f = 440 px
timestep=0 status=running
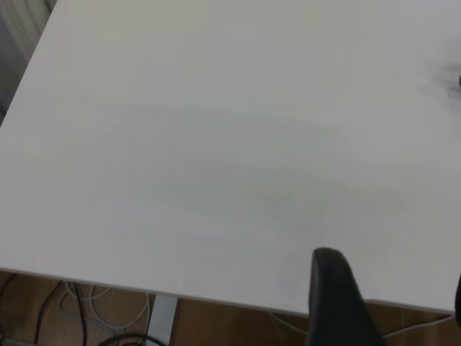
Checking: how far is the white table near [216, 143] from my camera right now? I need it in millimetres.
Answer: 534
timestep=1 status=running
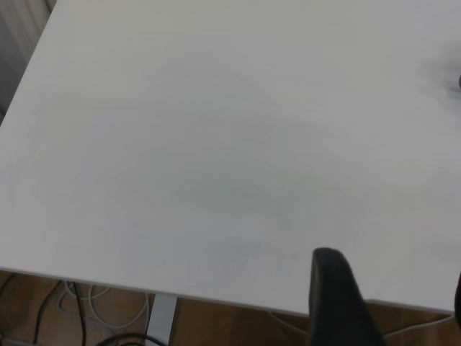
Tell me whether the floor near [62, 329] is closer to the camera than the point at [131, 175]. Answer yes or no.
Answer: no
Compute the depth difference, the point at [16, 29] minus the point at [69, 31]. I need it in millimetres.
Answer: 138
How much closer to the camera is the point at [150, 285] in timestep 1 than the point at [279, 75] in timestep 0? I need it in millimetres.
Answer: 126
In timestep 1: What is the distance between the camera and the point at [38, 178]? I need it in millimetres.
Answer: 510
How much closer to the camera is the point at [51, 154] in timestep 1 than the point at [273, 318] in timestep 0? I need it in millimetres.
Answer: 774
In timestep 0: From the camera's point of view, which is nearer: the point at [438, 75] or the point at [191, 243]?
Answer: point at [191, 243]
